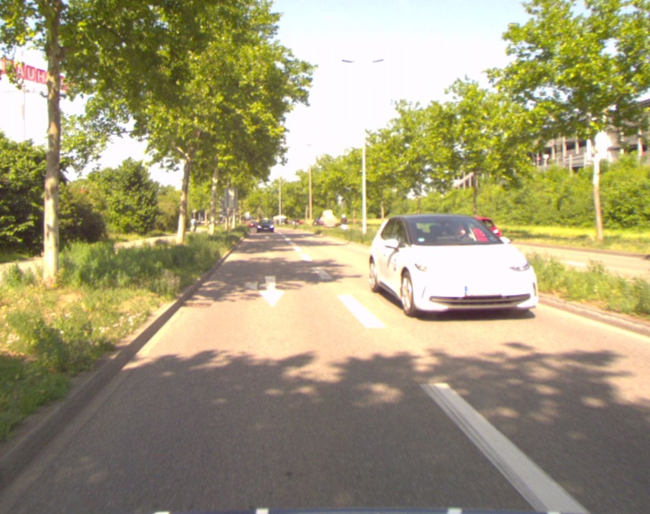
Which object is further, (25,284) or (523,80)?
(523,80)

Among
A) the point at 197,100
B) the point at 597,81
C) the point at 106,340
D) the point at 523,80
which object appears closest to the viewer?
the point at 106,340

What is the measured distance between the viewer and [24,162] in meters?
19.9

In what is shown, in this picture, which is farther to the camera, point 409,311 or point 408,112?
point 408,112

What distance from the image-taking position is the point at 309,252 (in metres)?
23.4

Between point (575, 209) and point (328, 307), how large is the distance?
144 feet

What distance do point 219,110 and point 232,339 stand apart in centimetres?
1598

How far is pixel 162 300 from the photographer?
31.4 feet

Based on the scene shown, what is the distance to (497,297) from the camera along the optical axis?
8.15m

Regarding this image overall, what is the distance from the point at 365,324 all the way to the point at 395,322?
0.45 m

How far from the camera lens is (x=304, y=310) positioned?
32.4 ft

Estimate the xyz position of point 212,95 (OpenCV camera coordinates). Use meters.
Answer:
(-4.35, -6.06, 20.75)

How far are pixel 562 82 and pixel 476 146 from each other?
37.1 feet

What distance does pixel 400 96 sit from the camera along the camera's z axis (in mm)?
54859

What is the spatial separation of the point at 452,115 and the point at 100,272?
31.9 metres

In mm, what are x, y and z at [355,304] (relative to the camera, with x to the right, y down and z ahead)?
(470, 846, 10478)

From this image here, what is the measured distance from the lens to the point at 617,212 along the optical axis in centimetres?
4434

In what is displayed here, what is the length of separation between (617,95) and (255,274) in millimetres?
18566

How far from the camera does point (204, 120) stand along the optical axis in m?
20.1

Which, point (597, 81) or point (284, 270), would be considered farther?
point (597, 81)

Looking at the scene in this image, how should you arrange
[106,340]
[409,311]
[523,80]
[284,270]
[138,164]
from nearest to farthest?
1. [106,340]
2. [409,311]
3. [284,270]
4. [523,80]
5. [138,164]

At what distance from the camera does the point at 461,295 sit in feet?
26.3

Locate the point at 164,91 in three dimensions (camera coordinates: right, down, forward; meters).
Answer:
(-3.30, -3.33, 11.03)
